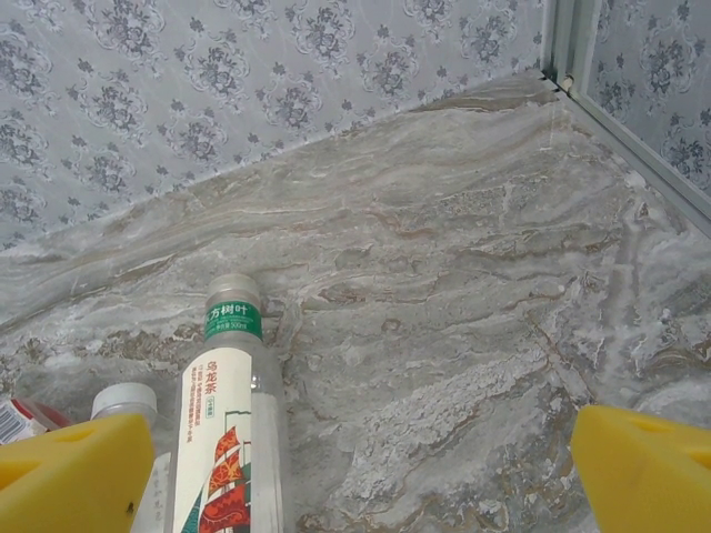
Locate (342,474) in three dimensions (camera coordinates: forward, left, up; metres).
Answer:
(0.265, 0.009, -0.127)

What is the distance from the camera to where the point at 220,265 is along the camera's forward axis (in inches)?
16.03

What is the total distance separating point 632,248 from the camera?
312 mm

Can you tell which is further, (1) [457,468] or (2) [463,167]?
(2) [463,167]

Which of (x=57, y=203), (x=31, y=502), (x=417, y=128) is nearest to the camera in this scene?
(x=31, y=502)

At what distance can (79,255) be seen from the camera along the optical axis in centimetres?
47.2

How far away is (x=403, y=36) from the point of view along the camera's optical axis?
1.506 ft

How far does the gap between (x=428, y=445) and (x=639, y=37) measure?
414 mm

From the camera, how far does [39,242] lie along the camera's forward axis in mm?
509

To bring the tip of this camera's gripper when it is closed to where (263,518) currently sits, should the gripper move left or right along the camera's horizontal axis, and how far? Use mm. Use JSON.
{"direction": "left", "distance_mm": 46}

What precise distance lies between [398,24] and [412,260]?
0.868 ft

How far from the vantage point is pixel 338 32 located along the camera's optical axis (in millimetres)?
443

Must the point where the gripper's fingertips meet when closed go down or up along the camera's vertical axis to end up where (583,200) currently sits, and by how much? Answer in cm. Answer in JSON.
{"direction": "up", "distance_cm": 9.0}

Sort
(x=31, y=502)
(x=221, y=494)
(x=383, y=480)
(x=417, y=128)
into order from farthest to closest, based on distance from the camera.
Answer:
1. (x=417, y=128)
2. (x=383, y=480)
3. (x=221, y=494)
4. (x=31, y=502)

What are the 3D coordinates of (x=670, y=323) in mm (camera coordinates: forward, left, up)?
(272, -199, -36)

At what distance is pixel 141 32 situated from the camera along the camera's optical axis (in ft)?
1.330

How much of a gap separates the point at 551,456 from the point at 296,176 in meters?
0.350

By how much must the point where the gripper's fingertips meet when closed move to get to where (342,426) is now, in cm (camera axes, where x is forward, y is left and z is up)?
(19.0, 1.0, -6.9)

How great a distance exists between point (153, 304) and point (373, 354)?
219mm

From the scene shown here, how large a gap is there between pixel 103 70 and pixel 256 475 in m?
0.413

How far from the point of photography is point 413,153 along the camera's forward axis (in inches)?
17.36

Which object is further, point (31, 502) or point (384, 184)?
point (384, 184)

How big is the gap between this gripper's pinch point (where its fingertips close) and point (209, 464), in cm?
16.3

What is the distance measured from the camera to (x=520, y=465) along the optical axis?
0.244 meters

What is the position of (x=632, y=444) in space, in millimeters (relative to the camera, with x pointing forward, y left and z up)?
(74, -47, -31)

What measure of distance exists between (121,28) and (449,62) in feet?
1.106
